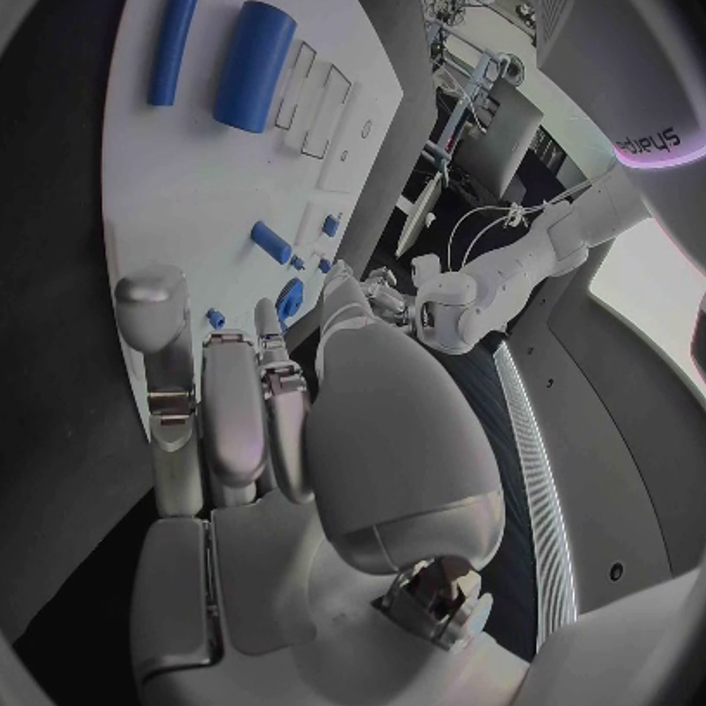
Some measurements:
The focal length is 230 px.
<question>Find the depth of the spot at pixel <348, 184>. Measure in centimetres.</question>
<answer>30.6 cm</answer>
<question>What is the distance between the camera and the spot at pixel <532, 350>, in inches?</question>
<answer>84.8 in</answer>
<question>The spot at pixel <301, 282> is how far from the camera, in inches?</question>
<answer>13.7 in</answer>
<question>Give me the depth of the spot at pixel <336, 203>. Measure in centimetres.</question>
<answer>30.7 cm</answer>
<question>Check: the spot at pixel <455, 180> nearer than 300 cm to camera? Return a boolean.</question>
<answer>true</answer>
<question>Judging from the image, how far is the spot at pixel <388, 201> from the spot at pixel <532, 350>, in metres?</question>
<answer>2.459 m</answer>
